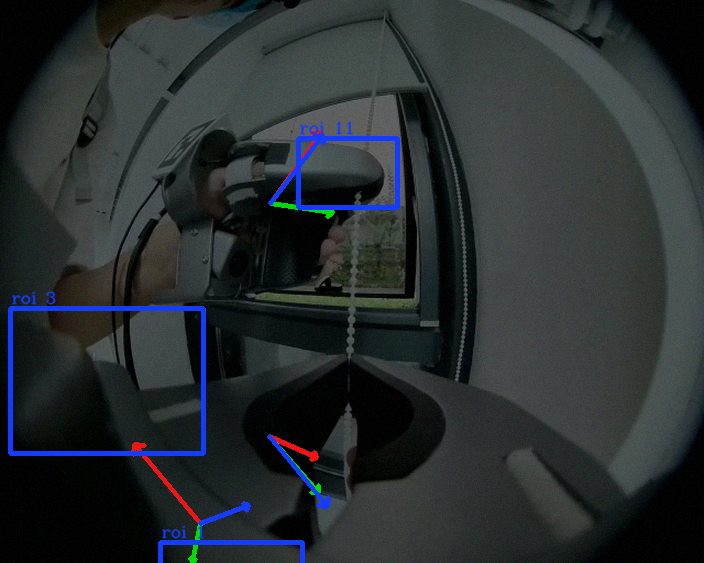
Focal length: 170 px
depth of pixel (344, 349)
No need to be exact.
310 mm

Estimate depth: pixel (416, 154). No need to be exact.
285 mm

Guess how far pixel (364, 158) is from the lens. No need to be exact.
94 mm

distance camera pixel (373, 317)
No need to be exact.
292 mm

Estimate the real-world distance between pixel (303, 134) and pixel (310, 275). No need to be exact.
678 mm

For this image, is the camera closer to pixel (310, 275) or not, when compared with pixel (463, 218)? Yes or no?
yes

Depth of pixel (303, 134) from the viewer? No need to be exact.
507 mm

